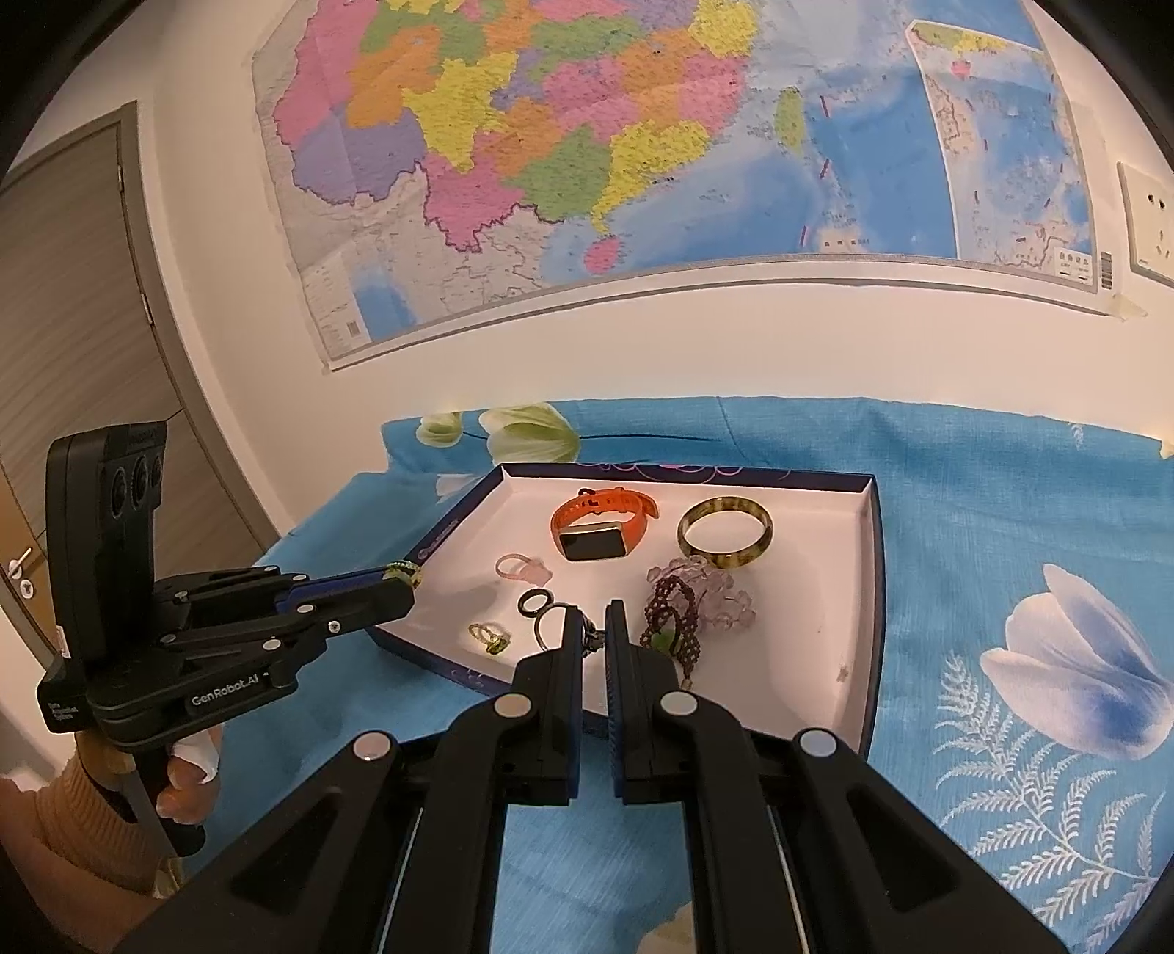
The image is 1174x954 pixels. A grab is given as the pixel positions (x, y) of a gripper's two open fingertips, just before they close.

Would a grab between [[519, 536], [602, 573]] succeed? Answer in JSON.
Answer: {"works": false, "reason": "slips"}

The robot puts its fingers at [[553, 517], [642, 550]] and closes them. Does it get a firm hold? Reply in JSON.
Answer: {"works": true}

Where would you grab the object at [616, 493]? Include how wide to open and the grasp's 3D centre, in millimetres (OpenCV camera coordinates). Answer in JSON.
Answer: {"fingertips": [[544, 547], [670, 511]], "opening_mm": 90, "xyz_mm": [12, 15, 309]}

